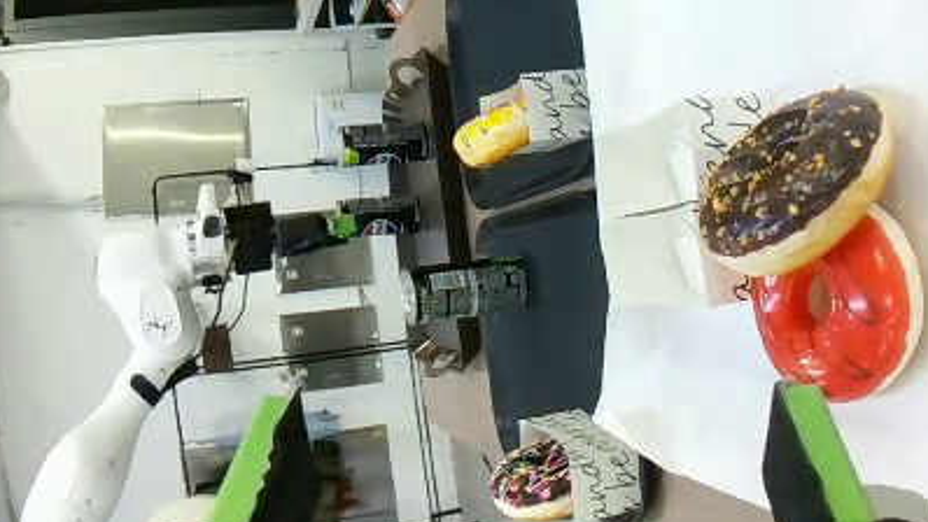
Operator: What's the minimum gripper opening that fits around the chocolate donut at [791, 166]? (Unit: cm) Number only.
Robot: 9.2
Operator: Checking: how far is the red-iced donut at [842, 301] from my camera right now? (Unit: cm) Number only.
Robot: 32.6
